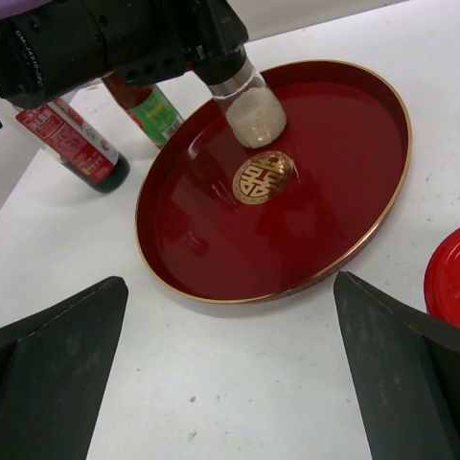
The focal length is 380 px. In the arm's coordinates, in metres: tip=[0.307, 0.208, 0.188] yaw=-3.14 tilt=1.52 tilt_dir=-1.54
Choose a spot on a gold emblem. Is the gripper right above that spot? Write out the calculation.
Gold emblem: pixel (263, 176)
Where the gripper would land: (343, 384)
Gap right in the image: about -0.048 m
Gap up in the image: about 0.216 m
Image right, in the arm's axes = (cos(yaw), sin(yaw)) = (cos(-3.14), sin(-3.14)) = (-1.000, -0.002)
Image up, in the arm's axes = (-sin(yaw), cos(yaw)) = (0.002, -1.000)
Move = gap right * image right + gap up * image up = -0.048 * (-1.000, -0.002) + 0.216 * (0.002, -1.000) = (0.048, -0.216) m
Goal = tip + move = (0.307, 0.208) + (0.048, -0.216) = (0.355, -0.008) m
Distance to move = sqrt(0.048^2 + (-0.216)^2) = 0.221 m
Lined up (within 0.02 m)? 0.221 >= 0.02, so no
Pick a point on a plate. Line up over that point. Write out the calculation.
Plate: pixel (239, 224)
Where the gripper would land: (343, 384)
Gap right in the image: about -0.077 m
Gap up in the image: about 0.163 m
Image right, in the arm's axes = (cos(yaw), sin(yaw)) = (cos(-3.14), sin(-3.14)) = (-1.000, -0.002)
Image up, in the arm's axes = (-sin(yaw), cos(yaw)) = (0.002, -1.000)
Move = gap right * image right + gap up * image up = -0.077 * (-1.000, -0.002) + 0.163 * (0.002, -1.000) = (0.077, -0.163) m
Goal = tip + move = (0.307, 0.208) + (0.077, -0.163) = (0.384, 0.045) m
Distance to move = sqrt(0.077^2 + (-0.163)^2) = 0.180 m
Lined up before moving (within 0.02 m)? 0.180 >= 0.02, so no
